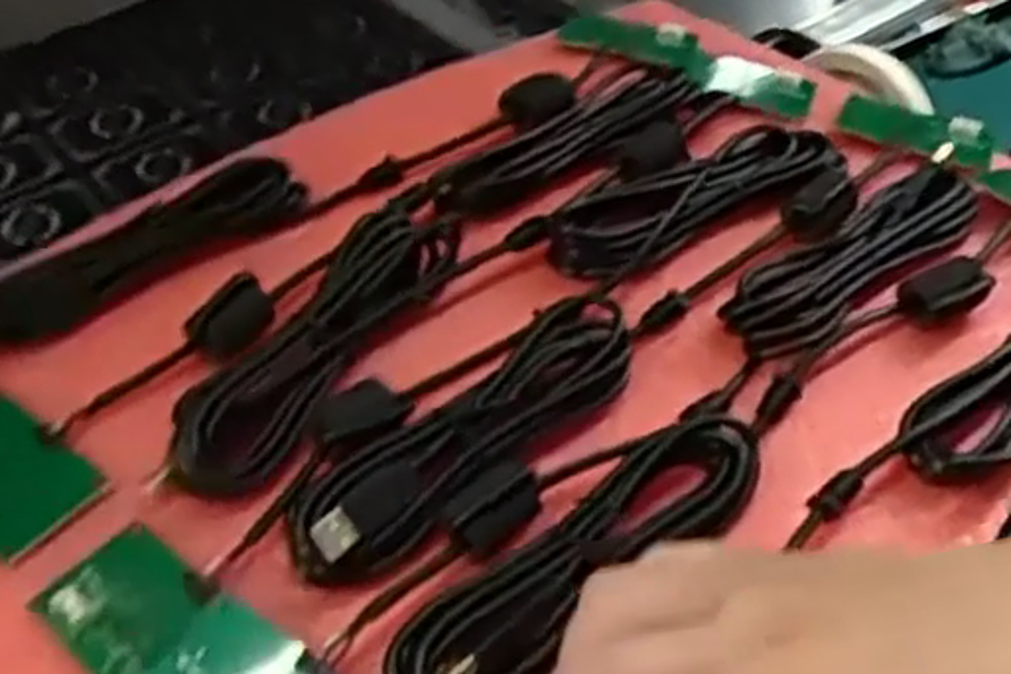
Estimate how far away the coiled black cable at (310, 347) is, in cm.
45.7
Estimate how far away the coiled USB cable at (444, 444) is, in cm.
42.5
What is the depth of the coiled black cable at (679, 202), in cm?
52.1
